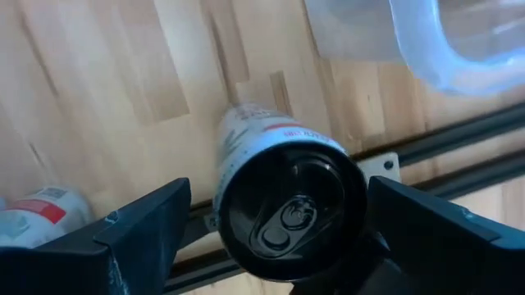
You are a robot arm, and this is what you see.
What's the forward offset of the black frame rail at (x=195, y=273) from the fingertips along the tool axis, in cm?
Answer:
About 9.3 cm.
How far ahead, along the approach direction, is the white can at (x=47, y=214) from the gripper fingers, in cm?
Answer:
About 6.4 cm.
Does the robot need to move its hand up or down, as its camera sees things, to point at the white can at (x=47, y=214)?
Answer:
Down.
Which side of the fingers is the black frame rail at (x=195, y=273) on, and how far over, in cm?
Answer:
7.2 cm left.
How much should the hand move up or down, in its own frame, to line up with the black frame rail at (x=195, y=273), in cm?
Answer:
14.1 cm down.
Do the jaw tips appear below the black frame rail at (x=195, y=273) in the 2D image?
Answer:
No.
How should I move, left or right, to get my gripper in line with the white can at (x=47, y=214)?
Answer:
Left.
